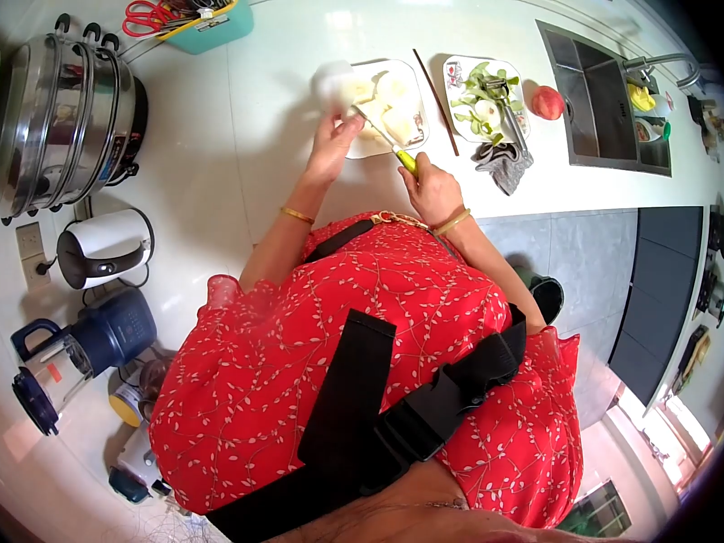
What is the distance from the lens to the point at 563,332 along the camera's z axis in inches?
62.75

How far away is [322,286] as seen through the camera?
0.660 feet

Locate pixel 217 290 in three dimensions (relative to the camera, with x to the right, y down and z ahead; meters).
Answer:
(-0.161, 0.024, 0.284)

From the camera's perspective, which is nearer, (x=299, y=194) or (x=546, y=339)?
(x=546, y=339)

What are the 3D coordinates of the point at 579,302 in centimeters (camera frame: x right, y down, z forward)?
(155.9, 24.7, 153.0)

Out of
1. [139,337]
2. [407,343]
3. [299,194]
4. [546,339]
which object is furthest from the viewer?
[139,337]

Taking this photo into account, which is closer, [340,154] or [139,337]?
[340,154]

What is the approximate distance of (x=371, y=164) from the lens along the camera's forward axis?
0.521m

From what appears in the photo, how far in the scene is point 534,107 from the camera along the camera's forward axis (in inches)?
17.71

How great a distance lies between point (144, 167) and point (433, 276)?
71.5 cm

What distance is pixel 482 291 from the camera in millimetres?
211

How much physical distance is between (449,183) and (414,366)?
28.3cm

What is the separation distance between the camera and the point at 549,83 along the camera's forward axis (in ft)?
1.462

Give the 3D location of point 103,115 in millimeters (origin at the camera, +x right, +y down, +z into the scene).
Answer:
(-506, -304, 301)

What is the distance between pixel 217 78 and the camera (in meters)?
0.437

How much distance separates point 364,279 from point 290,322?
0.063 metres

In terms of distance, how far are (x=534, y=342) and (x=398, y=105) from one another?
17.66 inches

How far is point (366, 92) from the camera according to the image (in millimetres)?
443

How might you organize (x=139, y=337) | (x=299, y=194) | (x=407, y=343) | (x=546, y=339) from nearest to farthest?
(x=407, y=343) → (x=546, y=339) → (x=299, y=194) → (x=139, y=337)

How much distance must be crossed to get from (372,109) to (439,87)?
153mm

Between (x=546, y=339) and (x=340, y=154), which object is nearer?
(x=546, y=339)

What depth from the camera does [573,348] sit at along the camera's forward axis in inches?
9.67

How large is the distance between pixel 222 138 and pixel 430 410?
1.952 ft
